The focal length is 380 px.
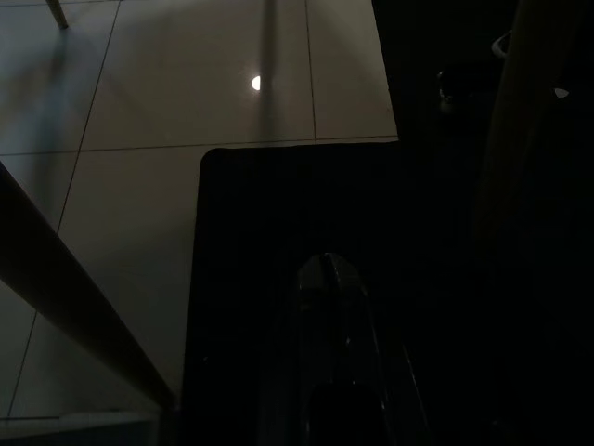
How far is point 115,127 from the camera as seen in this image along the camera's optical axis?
3.200 feet

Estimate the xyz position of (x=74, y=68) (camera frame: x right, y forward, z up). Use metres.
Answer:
(-0.660, 1.090, 0.444)

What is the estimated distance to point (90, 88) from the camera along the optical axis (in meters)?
1.045

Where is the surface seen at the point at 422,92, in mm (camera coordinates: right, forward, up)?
(306, 964, 328)

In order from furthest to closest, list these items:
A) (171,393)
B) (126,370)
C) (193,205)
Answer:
(193,205)
(171,393)
(126,370)

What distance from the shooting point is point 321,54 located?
1056mm

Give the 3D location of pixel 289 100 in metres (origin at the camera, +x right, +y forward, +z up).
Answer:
(-0.035, 0.984, 0.313)

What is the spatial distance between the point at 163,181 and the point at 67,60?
0.563m

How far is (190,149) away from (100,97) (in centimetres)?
33.5

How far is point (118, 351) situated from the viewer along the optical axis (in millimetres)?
423

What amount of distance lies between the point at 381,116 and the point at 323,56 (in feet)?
0.874

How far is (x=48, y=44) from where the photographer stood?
3.754 ft

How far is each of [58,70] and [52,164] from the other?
1.142 ft

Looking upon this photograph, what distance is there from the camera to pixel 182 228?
83.8 cm

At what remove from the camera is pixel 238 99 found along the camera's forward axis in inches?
39.22

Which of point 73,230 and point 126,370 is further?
point 73,230

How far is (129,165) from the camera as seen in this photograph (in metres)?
0.920

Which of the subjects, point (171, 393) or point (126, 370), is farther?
point (171, 393)

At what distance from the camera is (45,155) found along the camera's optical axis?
3.104ft

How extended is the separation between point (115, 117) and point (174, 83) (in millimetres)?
183

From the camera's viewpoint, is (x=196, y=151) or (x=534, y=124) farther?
(x=196, y=151)

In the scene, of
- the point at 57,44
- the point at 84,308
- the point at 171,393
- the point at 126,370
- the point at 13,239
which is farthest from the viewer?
the point at 57,44

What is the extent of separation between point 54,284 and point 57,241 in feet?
0.116
